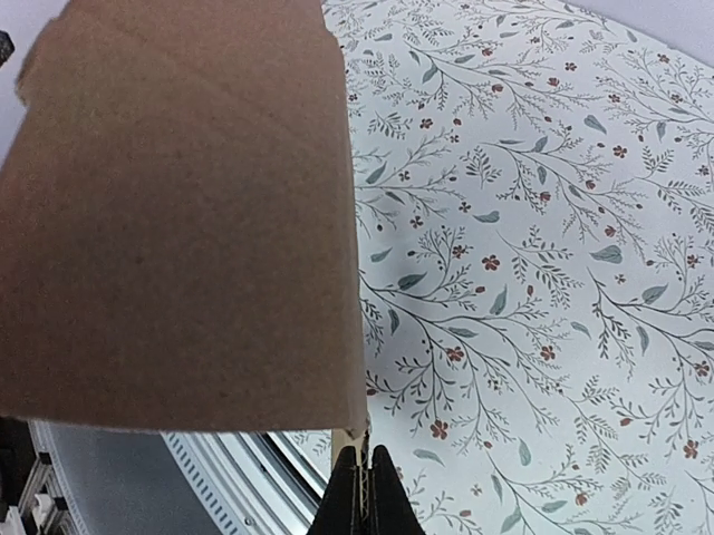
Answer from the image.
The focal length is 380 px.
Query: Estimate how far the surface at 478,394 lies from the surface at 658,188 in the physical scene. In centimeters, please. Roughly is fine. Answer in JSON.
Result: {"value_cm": 29}
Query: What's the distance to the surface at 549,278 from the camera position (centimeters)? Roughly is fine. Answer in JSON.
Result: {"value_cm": 33}
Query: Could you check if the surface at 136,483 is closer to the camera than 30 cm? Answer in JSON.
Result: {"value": false}
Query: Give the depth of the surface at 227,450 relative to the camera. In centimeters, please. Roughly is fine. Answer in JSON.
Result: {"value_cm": 40}
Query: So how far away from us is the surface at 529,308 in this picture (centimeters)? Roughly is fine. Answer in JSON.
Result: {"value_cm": 33}
